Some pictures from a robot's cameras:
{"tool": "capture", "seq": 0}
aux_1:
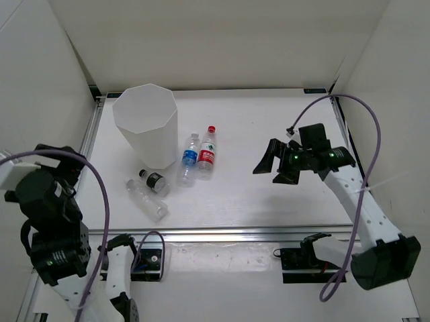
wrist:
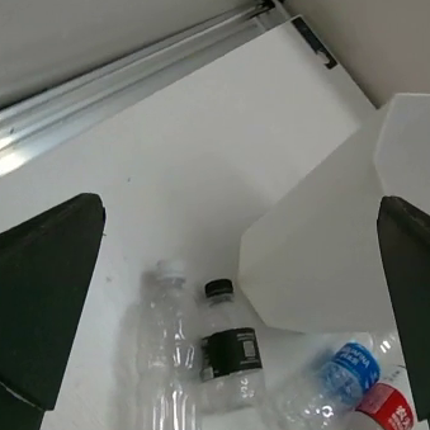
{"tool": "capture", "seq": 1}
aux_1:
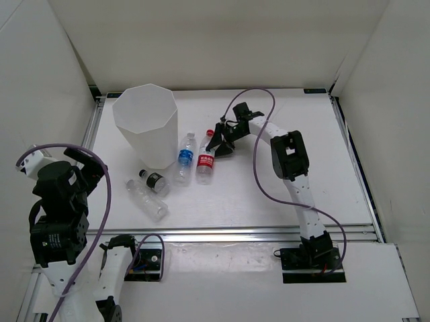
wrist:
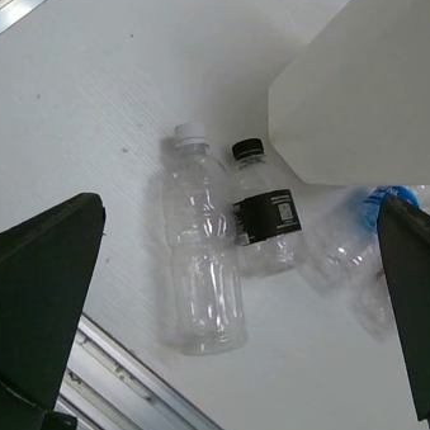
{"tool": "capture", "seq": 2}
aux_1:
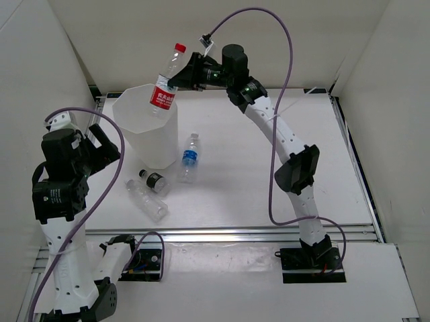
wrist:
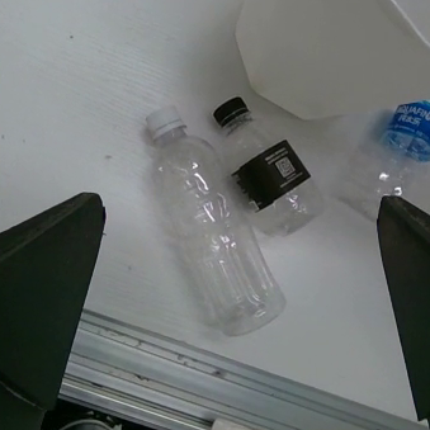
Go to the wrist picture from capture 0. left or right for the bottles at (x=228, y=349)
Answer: left
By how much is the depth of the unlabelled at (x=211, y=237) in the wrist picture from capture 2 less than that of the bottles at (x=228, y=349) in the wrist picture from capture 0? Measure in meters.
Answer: 0.076 metres
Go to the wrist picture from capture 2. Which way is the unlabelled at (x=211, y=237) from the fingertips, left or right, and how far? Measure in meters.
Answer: left by 0.034 metres
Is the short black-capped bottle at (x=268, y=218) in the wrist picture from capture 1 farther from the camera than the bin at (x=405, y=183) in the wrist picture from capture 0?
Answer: no
